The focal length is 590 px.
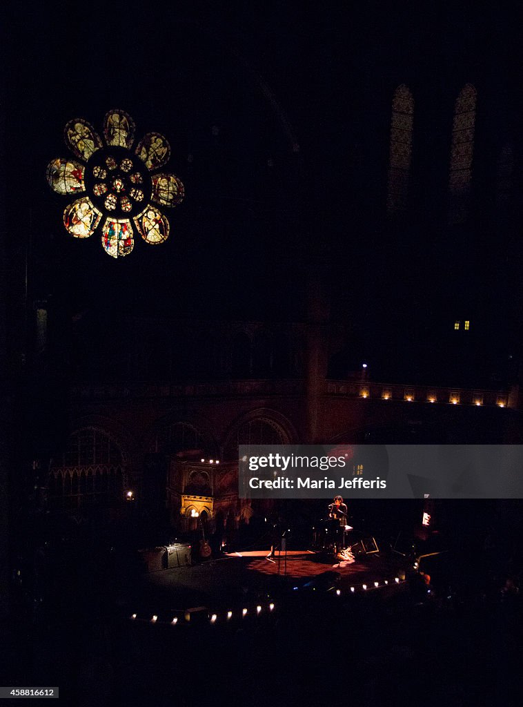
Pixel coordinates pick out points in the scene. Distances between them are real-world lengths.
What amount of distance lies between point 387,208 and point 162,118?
8705 mm

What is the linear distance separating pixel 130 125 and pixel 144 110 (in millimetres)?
670

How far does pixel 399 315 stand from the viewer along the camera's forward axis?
22.0m

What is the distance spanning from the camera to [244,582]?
14883 millimetres

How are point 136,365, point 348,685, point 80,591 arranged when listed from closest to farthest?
point 348,685, point 80,591, point 136,365

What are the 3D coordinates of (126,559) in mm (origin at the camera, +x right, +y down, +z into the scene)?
(-3397, 5187, 14945)

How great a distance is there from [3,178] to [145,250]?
35.8ft

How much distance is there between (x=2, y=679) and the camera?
8.60 meters

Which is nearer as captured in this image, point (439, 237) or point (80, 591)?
point (80, 591)

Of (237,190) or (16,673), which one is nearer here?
(16,673)

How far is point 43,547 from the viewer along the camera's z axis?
39.5ft

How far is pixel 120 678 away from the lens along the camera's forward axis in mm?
8875

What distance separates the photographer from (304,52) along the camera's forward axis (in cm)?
2052

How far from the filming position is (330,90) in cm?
2088

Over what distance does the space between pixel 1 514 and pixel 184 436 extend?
38.3ft

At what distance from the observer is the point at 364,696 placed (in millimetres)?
8078

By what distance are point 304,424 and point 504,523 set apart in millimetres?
7450

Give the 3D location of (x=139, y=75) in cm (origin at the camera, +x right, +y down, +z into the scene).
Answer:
(-397, -900, 1923)

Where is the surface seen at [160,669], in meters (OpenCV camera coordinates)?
(-1.60, 5.00, 9.39)

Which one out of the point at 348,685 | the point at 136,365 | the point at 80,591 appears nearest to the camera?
the point at 348,685

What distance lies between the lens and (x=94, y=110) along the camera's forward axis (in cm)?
1892

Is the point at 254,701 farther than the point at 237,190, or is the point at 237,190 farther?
the point at 237,190

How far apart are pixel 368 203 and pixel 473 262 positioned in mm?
4335
